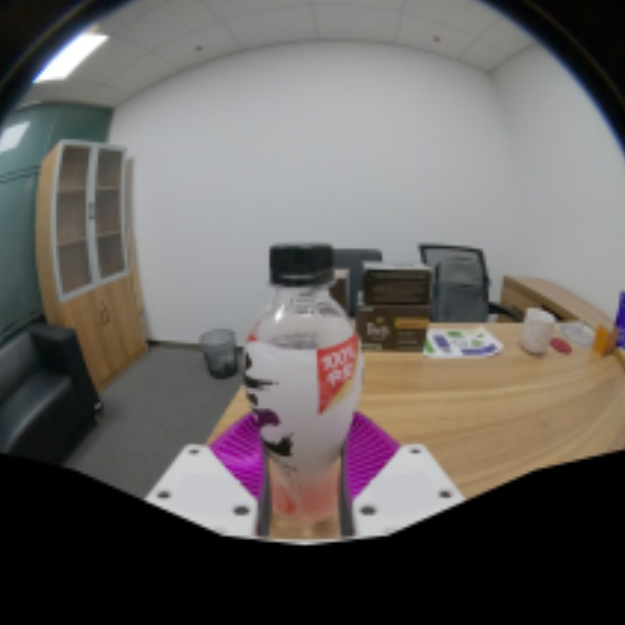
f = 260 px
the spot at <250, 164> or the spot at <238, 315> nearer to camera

The spot at <250, 164>.

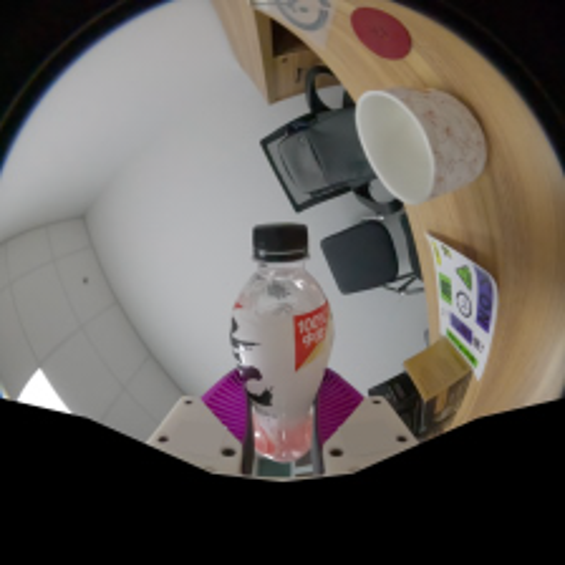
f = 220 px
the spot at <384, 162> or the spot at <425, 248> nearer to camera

The spot at <384, 162>.

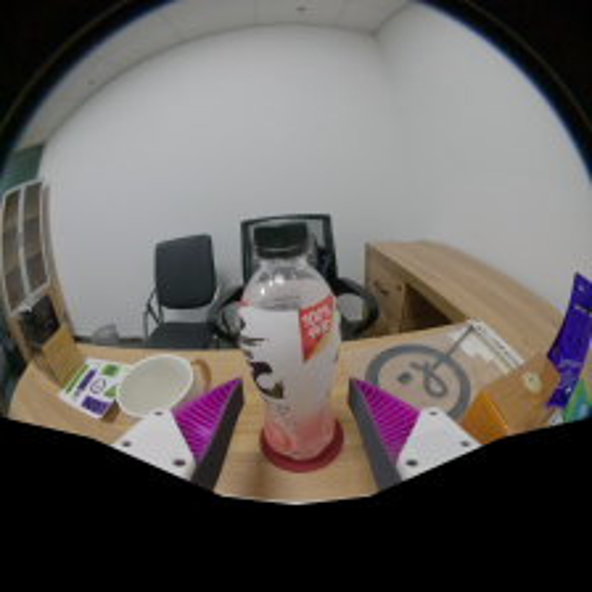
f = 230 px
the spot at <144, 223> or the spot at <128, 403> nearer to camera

The spot at <128, 403>.

